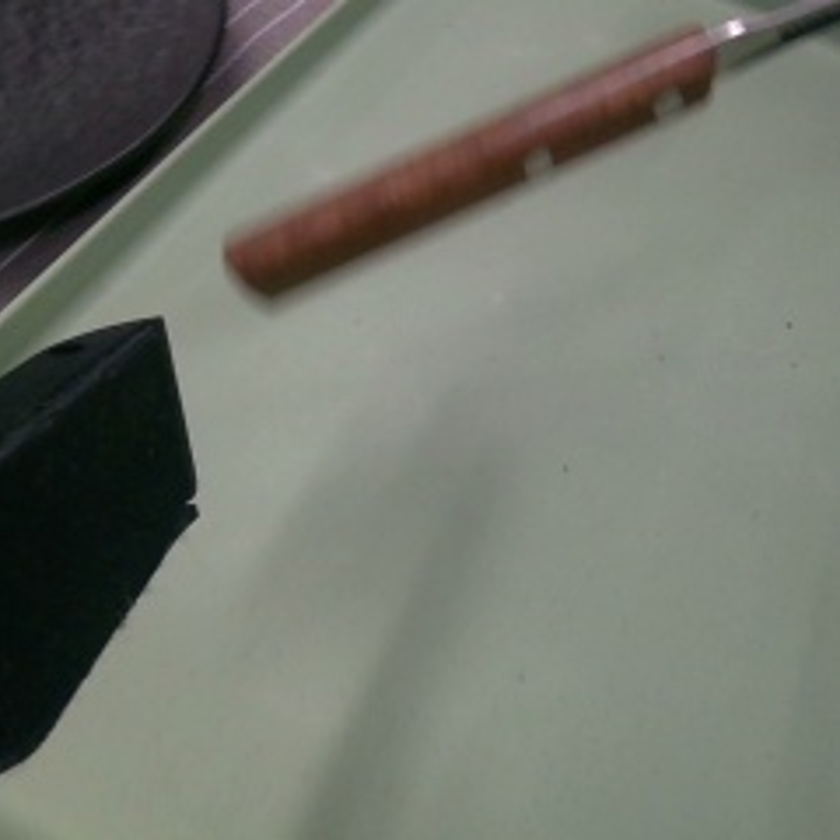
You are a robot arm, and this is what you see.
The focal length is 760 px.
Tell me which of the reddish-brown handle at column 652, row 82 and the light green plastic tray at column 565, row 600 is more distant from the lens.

The light green plastic tray

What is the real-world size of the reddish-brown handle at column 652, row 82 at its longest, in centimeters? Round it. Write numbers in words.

Ten centimetres

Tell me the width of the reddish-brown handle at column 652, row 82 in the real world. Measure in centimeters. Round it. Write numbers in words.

One centimetre

